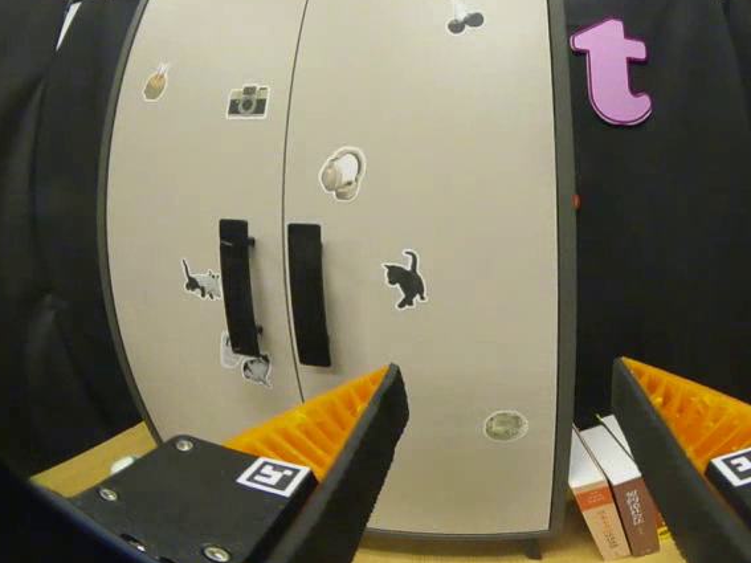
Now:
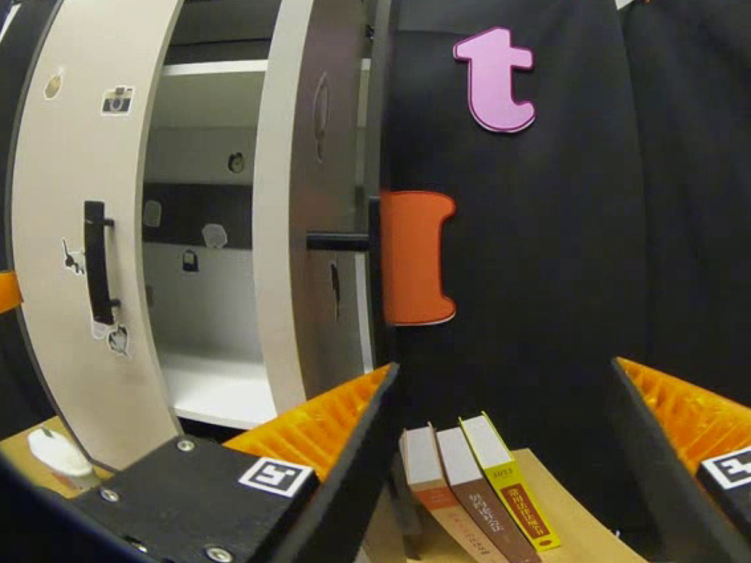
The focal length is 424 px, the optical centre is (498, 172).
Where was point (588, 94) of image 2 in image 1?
[701, 87]
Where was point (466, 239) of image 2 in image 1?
[592, 234]
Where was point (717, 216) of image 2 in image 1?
out of view
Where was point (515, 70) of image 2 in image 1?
[631, 62]
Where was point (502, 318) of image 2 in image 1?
[624, 313]
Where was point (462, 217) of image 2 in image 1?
[587, 212]
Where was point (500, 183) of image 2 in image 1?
[621, 177]
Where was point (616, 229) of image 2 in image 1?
[731, 223]
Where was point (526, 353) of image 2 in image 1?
[644, 347]
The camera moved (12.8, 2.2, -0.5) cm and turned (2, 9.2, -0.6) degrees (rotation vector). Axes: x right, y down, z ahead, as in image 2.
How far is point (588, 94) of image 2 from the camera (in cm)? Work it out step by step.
In image 1: (701, 87)
Lens distortion: too large to triangulate
Depth by eye ≈ 108.5 cm
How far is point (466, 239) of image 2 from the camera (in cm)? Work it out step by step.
In image 1: (592, 234)
Lens distortion: too large to triangulate
Depth by eye ≈ 93.6 cm
